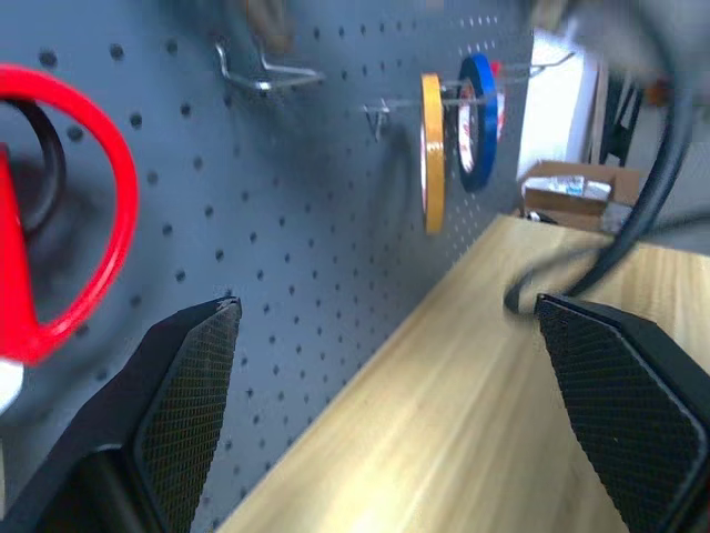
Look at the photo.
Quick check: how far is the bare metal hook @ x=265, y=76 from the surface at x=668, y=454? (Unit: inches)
Roughly 8.9 inches.

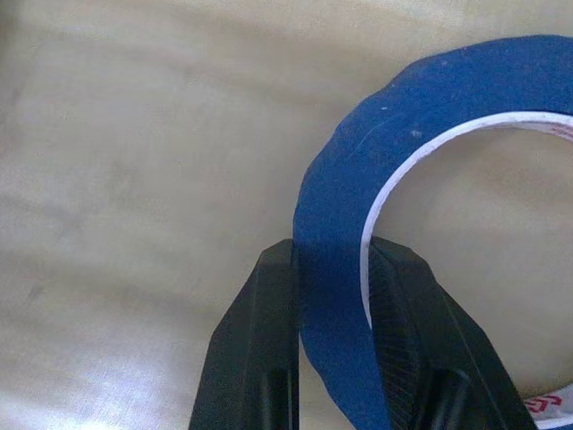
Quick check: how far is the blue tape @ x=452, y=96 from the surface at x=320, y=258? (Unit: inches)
Roughly 1.9 inches.

